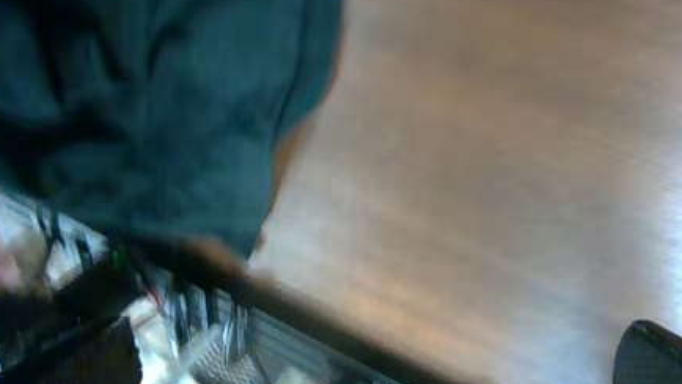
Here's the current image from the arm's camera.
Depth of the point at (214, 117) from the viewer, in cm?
37.4 cm
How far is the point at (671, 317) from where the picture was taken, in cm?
28.8 cm
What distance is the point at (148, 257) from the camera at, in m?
0.506 m
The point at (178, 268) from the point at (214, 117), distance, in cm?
18.8 cm
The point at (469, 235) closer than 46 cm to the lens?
Yes
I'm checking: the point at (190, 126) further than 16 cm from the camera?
Yes
